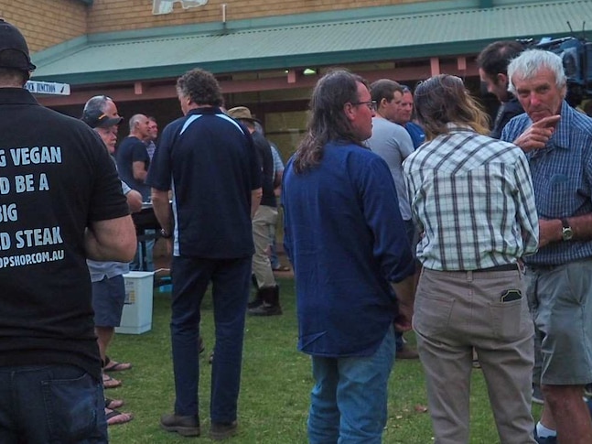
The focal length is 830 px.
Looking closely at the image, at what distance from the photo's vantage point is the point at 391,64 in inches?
451

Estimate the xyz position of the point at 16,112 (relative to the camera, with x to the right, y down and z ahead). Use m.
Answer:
(-0.81, -0.32, 2.38)

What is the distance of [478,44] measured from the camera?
9.73 meters

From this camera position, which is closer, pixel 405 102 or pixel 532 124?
pixel 532 124

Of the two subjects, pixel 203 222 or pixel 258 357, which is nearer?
pixel 203 222

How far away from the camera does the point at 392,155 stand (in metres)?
5.88

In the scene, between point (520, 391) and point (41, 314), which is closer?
point (41, 314)

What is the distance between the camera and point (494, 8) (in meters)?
12.1

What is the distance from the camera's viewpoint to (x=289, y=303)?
353 inches

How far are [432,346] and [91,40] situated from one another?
12.0 m

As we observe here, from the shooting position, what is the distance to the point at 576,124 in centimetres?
347

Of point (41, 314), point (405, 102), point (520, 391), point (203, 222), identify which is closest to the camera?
point (41, 314)

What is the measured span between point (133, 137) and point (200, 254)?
4749 mm

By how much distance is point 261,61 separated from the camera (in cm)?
1046

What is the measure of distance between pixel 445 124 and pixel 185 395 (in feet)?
7.75

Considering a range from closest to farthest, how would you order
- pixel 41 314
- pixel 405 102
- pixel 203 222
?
pixel 41 314
pixel 203 222
pixel 405 102

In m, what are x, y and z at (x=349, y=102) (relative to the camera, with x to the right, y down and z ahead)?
(0.22, -0.49, 3.44)

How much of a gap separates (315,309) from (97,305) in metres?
2.21

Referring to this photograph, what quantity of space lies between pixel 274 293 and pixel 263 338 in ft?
3.64

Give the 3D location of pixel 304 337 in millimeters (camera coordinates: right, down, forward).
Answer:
(34, 480, 3465)

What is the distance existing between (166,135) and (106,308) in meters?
1.20

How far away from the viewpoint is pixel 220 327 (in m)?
4.80

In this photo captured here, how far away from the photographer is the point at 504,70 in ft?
13.8
